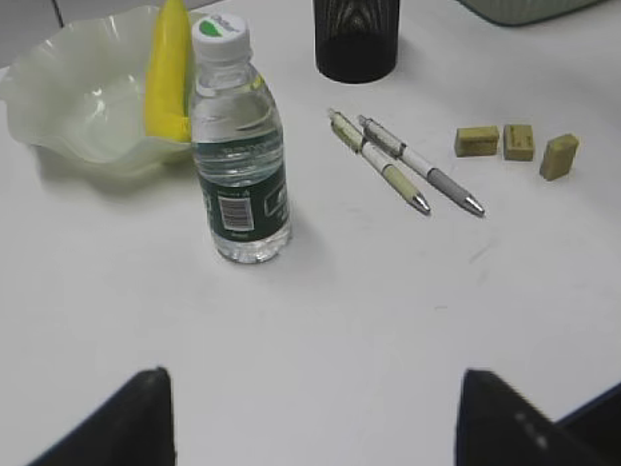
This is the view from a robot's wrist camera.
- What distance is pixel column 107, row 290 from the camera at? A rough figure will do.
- 458 millimetres
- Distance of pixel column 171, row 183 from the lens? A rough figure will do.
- 532 millimetres
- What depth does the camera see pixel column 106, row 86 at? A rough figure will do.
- 618 millimetres
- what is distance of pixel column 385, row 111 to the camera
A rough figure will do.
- 586 millimetres
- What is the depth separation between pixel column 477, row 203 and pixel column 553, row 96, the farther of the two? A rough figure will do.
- 95 millimetres
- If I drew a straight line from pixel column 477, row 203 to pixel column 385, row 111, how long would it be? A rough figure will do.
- 140 millimetres
